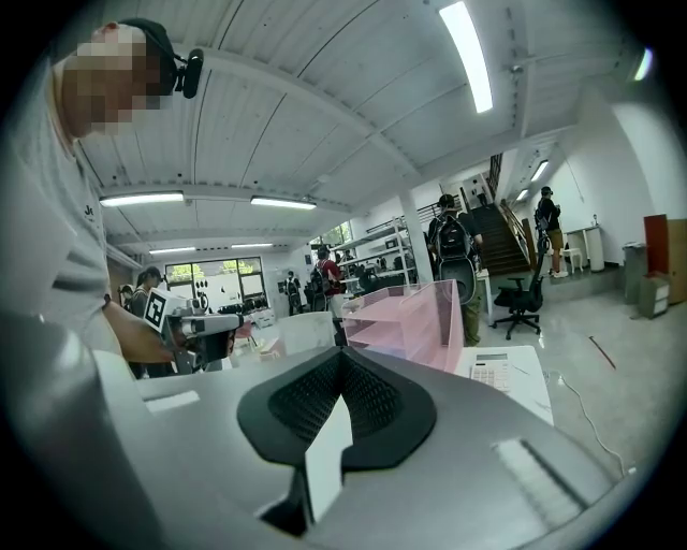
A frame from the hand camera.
How far off is the spot at (442, 286) from whoever took this picture (cm)? Just the number. Answer: 57
How far off is the organizer at (413, 323) from whoever took this picture (cm)? Just the number. Answer: 43
How far off is the spot at (264, 201) from whoever took this picture (cm)? Just the number. Answer: 232
How far off is the spot at (257, 190) from whoever took this picture (cm)? Just the number. Answer: 250
How far off is the spot at (319, 230) from whoever took this picture (cm)? Just the number. Answer: 504
How far off is the spot at (236, 237) from whoever took this picture (cm)? Just the number. Answer: 384
depth from camera for the spot at (247, 181)
Give it in cm. Just the number. Answer: 220
